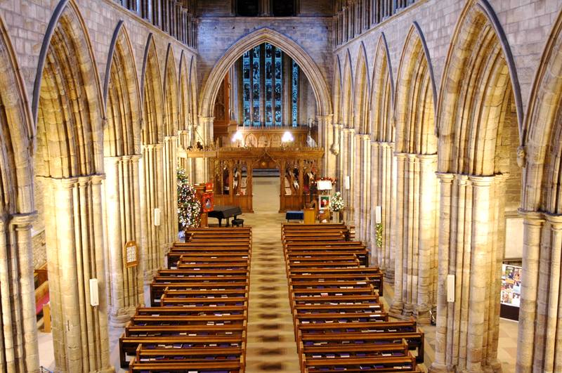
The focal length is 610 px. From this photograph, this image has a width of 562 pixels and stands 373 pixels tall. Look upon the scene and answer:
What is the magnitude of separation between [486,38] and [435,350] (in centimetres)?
562

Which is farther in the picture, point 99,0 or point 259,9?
point 259,9

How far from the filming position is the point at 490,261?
990 centimetres

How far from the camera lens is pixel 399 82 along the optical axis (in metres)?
13.6

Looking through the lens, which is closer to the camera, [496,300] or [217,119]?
[496,300]

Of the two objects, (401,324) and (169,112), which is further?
(169,112)

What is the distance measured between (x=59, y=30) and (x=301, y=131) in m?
25.8

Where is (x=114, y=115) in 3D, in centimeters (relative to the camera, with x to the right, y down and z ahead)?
(-349, -149, 1282)

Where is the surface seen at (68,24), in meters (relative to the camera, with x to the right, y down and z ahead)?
(-3.28, -2.50, 9.46)

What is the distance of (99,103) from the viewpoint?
418 inches

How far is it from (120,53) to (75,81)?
2.93 meters

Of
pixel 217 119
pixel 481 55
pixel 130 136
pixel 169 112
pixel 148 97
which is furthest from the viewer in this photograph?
pixel 217 119

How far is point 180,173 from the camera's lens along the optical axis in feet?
63.5

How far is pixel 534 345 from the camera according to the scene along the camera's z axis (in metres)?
7.67

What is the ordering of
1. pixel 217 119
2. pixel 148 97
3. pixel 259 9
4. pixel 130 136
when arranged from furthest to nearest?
pixel 217 119 → pixel 259 9 → pixel 148 97 → pixel 130 136

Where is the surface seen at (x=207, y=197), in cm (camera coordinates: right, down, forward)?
(-246, 35, 2052)

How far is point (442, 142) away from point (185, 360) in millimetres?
5572

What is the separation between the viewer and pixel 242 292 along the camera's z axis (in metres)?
12.6

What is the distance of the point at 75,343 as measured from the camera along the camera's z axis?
32.9 feet

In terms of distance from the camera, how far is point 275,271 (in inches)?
666

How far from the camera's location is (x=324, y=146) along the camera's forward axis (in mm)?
25656

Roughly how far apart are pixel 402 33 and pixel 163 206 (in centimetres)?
792

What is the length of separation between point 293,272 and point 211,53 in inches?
540
